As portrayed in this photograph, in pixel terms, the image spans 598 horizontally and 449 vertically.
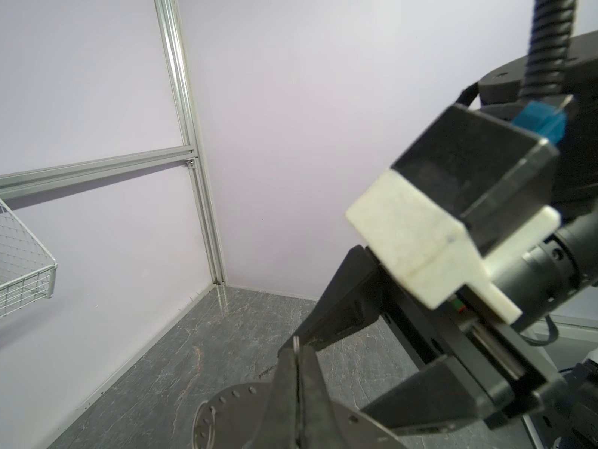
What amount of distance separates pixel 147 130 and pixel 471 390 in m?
0.689

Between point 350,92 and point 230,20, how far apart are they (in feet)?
1.072

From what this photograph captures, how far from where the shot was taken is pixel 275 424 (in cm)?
6.3

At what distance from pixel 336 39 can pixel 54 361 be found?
78.6 cm

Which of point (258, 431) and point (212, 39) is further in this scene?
point (212, 39)

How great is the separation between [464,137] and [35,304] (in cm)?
61.3

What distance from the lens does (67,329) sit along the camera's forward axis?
0.453 m

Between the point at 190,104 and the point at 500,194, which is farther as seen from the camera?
the point at 190,104

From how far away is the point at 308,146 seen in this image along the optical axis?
0.614 m

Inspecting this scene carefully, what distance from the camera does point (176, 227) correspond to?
0.685m

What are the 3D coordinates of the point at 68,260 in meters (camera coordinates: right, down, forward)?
(-0.424, 0.061, 0.449)

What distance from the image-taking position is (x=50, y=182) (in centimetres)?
38.9

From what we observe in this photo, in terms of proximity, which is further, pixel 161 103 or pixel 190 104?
pixel 190 104

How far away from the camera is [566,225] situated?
13.6 centimetres

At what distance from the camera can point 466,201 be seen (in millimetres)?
62

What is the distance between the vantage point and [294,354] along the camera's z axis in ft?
0.293

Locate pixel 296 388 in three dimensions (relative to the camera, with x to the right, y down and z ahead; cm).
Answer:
(-0.1, 4.5, 7.5)
